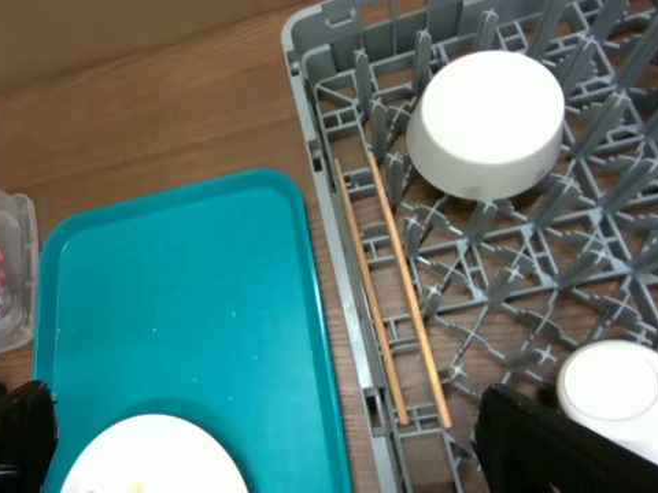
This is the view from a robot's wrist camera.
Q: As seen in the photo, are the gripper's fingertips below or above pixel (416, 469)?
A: In the photo, the gripper's fingertips are above pixel (416, 469).
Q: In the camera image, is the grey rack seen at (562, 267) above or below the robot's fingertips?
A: The grey rack seen at (562, 267) appears above the robot's fingertips in the camera image.
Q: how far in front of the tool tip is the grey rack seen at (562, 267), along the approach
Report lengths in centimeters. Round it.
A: About 25 cm, forward only.
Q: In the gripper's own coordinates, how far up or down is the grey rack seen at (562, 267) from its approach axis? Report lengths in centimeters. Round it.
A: The gripper should go 9 cm down.
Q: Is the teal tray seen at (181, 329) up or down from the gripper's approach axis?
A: It's down.
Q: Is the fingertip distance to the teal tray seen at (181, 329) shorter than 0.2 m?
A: no
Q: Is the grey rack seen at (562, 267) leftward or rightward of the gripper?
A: Should be right.
